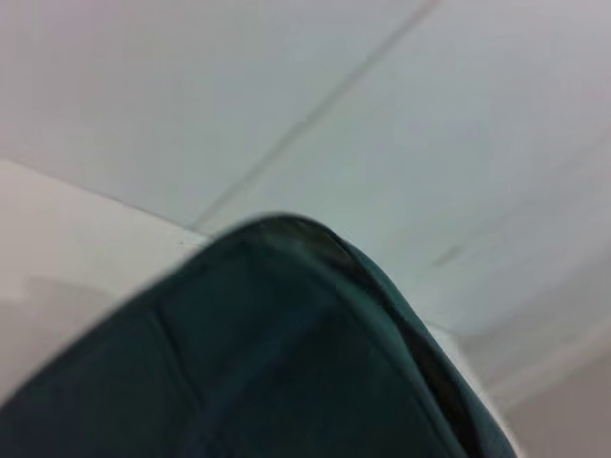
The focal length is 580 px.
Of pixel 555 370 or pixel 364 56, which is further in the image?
pixel 555 370

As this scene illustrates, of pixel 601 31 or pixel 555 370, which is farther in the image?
pixel 555 370

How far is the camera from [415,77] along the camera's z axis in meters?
0.53

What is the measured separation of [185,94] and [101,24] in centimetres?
8.3

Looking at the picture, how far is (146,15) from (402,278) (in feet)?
1.79

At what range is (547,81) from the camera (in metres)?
0.60

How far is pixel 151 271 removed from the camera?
0.49 metres

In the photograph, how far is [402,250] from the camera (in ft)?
2.51

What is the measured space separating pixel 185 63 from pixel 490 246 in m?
0.58

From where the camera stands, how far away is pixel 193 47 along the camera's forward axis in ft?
1.37

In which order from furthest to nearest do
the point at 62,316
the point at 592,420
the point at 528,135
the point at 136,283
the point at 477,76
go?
the point at 592,420
the point at 528,135
the point at 477,76
the point at 136,283
the point at 62,316

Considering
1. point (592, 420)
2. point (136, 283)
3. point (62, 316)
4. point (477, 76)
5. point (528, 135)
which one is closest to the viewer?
point (62, 316)

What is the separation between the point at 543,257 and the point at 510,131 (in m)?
0.38

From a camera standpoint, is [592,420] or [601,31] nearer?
[601,31]

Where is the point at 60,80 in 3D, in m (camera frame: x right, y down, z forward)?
(-0.162, -0.103, 0.399)

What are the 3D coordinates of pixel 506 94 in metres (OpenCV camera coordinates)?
(0.210, -0.140, 0.597)

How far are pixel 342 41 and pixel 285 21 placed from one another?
0.06 m

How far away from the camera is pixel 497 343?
3.913 feet

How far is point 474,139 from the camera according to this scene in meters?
0.64

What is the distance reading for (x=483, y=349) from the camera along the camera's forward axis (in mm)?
1189

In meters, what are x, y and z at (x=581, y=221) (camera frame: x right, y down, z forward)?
(0.435, -0.016, 0.906)

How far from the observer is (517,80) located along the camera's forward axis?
23.06 inches

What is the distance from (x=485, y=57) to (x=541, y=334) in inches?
34.68
